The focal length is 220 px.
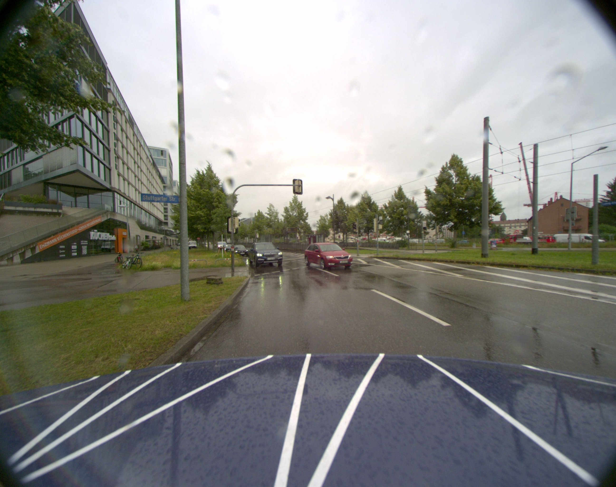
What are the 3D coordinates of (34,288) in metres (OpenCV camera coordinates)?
(-10.81, 1.66, 8.51)

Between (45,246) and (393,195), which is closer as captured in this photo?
(45,246)

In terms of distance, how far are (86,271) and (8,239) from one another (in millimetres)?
11507

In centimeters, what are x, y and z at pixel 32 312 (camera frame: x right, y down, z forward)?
(-691, 166, 540)

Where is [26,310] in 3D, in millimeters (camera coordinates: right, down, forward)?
(-7596, 1719, 5800)

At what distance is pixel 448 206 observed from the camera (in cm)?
3348

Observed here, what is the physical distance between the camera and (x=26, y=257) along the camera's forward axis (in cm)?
1723

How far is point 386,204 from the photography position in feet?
145

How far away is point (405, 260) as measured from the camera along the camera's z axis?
48.1 feet

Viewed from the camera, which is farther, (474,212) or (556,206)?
(556,206)

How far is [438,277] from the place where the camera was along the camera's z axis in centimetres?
858

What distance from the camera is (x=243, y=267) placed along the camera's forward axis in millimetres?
14984

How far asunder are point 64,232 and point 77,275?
16349 millimetres

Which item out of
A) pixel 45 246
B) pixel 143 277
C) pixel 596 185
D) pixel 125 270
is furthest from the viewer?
pixel 45 246

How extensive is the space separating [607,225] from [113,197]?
11687cm

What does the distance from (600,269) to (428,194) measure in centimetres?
3153

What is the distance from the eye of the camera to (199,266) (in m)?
14.2

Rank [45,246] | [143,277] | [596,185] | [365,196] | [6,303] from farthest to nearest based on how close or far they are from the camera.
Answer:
[365,196]
[45,246]
[143,277]
[596,185]
[6,303]

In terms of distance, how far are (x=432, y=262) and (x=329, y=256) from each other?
6277 mm

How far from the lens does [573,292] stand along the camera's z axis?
5695 millimetres

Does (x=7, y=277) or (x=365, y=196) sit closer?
(x=7, y=277)

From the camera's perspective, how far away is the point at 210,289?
7991mm

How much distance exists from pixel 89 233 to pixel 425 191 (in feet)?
158
